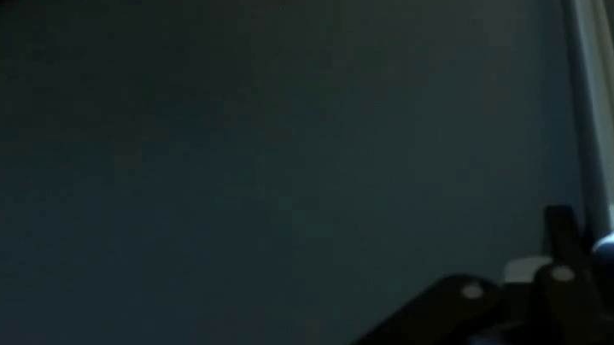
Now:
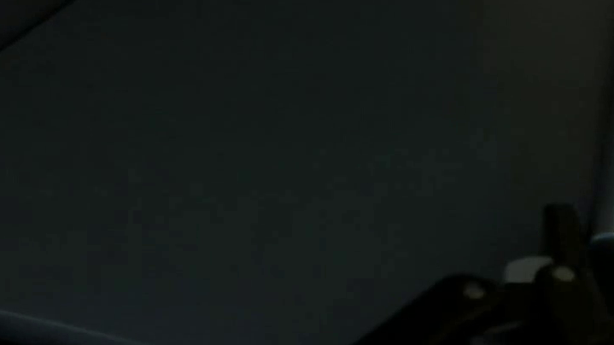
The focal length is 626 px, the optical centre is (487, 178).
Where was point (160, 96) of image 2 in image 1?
out of view
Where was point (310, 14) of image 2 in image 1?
out of view
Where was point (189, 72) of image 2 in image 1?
out of view
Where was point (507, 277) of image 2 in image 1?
on the gripper
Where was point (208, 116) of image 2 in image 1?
out of view
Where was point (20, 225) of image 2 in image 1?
out of view
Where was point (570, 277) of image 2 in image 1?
on the gripper
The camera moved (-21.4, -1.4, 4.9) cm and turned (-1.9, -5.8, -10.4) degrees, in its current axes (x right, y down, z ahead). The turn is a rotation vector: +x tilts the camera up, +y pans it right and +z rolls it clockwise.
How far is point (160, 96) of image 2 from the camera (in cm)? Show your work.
Match in image 1: out of view, so can't triangulate
Depth by eye ≈ 22.1 cm
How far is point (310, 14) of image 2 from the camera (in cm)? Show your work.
Match in image 1: out of view, so can't triangulate
Depth by eye ≈ 26.5 cm
